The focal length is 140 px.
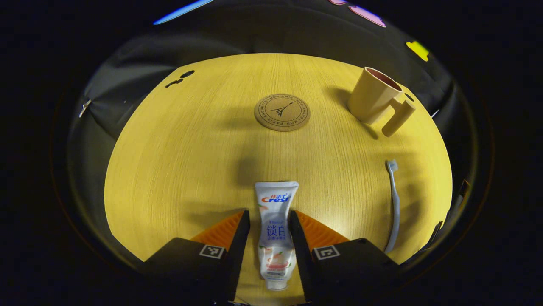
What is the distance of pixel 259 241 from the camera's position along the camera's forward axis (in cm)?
11.3

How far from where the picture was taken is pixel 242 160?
0.552 ft

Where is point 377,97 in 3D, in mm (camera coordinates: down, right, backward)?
(-97, 157, -137)

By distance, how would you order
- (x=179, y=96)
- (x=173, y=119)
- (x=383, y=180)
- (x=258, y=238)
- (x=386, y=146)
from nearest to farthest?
(x=258, y=238)
(x=383, y=180)
(x=386, y=146)
(x=173, y=119)
(x=179, y=96)

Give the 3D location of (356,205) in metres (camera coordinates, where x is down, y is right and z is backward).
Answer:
(0.073, 0.110, -0.139)

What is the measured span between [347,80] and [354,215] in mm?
352

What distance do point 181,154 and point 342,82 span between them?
0.386m

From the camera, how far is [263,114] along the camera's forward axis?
0.200 meters

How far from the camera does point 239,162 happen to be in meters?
0.167

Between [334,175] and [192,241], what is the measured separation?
168 mm

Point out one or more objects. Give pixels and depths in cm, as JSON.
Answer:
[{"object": "cup", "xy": [376, 100], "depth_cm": 14.3}, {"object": "toothpaste", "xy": [275, 230], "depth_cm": 11.6}]

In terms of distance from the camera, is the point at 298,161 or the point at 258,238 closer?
the point at 258,238

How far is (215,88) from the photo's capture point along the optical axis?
0.241 meters

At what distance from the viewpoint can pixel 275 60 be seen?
0.308 metres

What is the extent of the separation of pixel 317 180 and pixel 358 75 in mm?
416

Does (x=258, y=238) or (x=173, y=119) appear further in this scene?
(x=173, y=119)

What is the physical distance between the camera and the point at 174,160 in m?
0.168

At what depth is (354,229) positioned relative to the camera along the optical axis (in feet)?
0.409
